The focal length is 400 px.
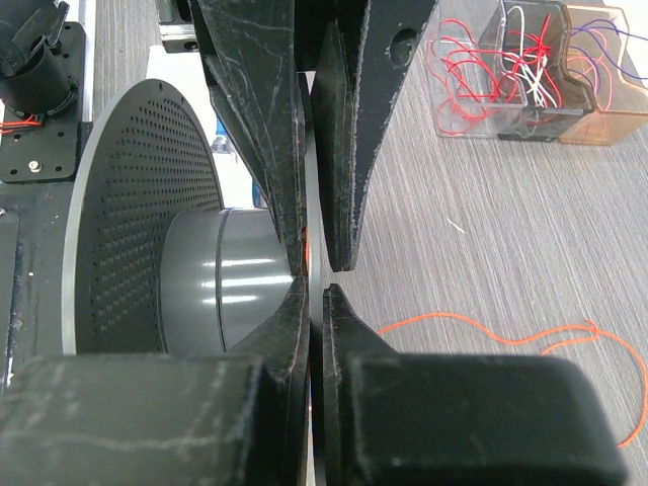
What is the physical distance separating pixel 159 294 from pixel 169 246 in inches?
0.80

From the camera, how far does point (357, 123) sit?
0.365ft

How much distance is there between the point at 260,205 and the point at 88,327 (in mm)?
296

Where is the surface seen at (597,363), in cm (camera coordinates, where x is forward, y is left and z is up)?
(40.1, -27.8, -12.4)

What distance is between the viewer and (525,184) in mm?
461

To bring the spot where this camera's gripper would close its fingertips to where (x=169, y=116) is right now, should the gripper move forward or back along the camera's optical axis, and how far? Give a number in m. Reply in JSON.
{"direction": "forward", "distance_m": 0.020}

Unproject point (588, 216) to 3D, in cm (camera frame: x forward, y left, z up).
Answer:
(45.8, -30.7, 3.1)

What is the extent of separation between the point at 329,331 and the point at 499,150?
1.479 ft

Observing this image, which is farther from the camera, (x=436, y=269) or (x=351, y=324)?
(x=436, y=269)

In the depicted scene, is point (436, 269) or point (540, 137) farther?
point (540, 137)

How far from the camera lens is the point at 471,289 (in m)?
0.41

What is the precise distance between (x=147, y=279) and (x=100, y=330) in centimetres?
3.5

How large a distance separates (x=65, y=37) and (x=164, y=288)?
1.421ft

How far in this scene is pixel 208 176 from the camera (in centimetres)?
21.6

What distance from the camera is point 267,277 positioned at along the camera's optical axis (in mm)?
164

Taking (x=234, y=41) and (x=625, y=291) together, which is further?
(x=625, y=291)

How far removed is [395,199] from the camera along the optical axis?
433 mm

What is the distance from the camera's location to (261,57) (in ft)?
0.30

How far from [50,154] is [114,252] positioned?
350mm

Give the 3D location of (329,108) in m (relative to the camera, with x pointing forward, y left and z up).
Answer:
(0.120, -0.001, 0.040)

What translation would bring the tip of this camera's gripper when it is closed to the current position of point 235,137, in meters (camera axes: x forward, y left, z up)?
(0.002, 0.032, 0.058)

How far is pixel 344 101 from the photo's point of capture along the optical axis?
0.351 ft

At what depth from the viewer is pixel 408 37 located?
3.90 inches

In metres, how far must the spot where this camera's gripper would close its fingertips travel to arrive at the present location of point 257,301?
0.03

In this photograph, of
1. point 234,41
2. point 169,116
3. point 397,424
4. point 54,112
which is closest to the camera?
point 397,424

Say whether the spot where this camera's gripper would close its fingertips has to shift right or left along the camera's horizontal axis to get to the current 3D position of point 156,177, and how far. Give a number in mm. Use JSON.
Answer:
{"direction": "left", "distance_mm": 65}

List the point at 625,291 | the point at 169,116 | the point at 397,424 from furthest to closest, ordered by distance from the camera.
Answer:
the point at 625,291
the point at 169,116
the point at 397,424
